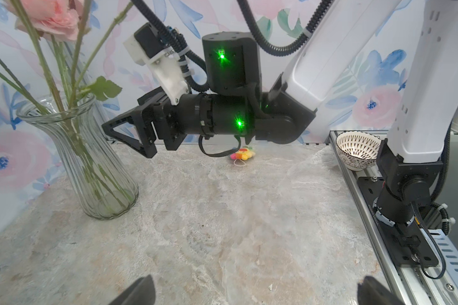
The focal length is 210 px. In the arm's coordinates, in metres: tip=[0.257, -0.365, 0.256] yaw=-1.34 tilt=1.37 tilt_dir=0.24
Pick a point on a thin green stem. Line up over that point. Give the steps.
Thin green stem: pixel (58, 102)
Going straight down, the gripper lands: below the image
Gap right in the image ≈ -0.295 m
Gap up in the image ≈ 0.270 m
Image right, in the arm's axes = (cos(yaw), sin(yaw)) = (cos(-1.34), sin(-1.34)) = (0.229, -0.973)
Image up, in the arm's axes = (-sin(yaw), cos(yaw)) = (0.973, 0.229)
Move = gap right × image right + gap up × image up = -0.295 × (0.229, -0.973) + 0.270 × (0.973, 0.229) = (0.195, 0.349) m
Goal = tip + move = (0.257, -0.365) + (0.195, 0.349) = (0.452, -0.016) m
Length of the move = √(0.195² + 0.349²) = 0.400 m
Lined up already (within 0.02 m)? 0.400 ≥ 0.02, so no
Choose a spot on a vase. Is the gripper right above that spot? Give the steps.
Vase: pixel (105, 186)
Going straight down, the gripper lands: below the image
Gap right in the image ≈ -0.280 m
Gap up in the image ≈ 0.246 m
Image right, in the arm's axes = (cos(yaw), sin(yaw)) = (cos(-1.34), sin(-1.34)) = (0.229, -0.973)
Image up, in the arm's axes = (-sin(yaw), cos(yaw)) = (0.973, 0.229)
Move = gap right × image right + gap up × image up = -0.280 × (0.229, -0.973) + 0.246 × (0.973, 0.229) = (0.175, 0.329) m
Goal = tip + move = (0.257, -0.365) + (0.175, 0.329) = (0.432, -0.036) m
Length of the move = √(0.175² + 0.329²) = 0.373 m
Lined up (within 0.02 m)? 0.373 ≥ 0.02, so no
